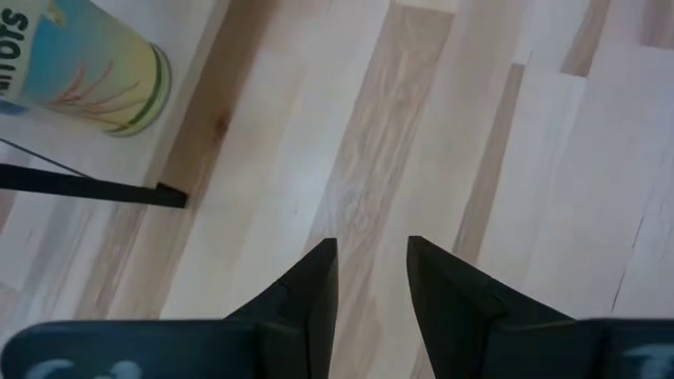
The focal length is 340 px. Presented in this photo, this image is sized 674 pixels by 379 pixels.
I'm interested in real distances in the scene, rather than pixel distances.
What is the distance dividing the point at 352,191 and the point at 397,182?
3.0cm

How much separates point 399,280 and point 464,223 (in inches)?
2.11

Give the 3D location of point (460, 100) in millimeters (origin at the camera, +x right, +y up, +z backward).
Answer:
(78, 60, -221)

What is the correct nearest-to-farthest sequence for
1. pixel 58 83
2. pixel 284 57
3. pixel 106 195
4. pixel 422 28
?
pixel 58 83 → pixel 106 195 → pixel 422 28 → pixel 284 57

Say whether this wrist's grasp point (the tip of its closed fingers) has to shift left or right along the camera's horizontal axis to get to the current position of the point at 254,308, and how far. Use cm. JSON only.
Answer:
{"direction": "left", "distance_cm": 2.6}

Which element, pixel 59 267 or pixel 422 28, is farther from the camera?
pixel 59 267

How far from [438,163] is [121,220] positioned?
0.24 metres

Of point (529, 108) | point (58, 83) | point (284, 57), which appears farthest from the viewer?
point (284, 57)

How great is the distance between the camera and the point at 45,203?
0.938 feet

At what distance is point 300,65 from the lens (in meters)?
0.25

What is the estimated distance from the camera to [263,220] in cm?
24.0

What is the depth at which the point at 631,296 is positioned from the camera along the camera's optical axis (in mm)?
185

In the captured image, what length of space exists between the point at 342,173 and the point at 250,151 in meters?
0.07

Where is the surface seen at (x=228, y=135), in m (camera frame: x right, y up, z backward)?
(-0.084, 0.043, -0.256)

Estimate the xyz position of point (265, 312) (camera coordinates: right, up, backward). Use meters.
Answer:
(-0.013, -0.021, -0.061)

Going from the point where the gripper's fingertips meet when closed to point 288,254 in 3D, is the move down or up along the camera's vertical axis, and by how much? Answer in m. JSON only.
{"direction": "down", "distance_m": 0.023}

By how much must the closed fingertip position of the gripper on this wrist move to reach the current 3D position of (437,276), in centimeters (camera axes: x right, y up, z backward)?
(1.3, 0.0, 3.0)

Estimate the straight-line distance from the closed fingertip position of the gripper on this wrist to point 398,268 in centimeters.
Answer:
11.3

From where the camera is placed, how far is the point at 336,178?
232mm

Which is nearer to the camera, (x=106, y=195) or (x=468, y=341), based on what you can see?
(x=468, y=341)

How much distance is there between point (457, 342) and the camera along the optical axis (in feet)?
0.23

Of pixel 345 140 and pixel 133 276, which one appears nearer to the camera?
pixel 345 140

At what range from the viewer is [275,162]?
0.801ft

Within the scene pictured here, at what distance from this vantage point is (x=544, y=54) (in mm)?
213

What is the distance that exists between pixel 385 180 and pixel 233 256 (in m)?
0.12

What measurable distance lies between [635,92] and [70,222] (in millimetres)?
413

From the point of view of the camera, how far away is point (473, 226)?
0.684 ft
